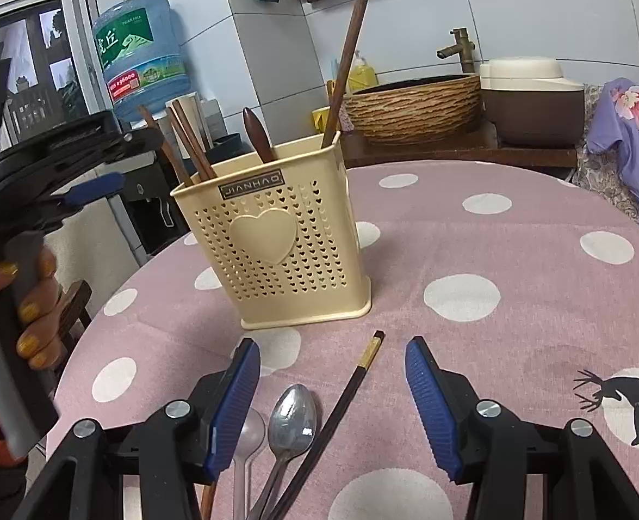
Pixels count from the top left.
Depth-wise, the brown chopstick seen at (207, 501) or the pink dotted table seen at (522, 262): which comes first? The brown chopstick
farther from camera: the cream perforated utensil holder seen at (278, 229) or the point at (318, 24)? The point at (318, 24)
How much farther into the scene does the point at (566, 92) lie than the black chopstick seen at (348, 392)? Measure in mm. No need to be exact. Around 212mm
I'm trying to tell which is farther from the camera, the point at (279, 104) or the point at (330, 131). The point at (279, 104)
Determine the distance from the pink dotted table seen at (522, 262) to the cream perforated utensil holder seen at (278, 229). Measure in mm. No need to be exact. Around 240mm
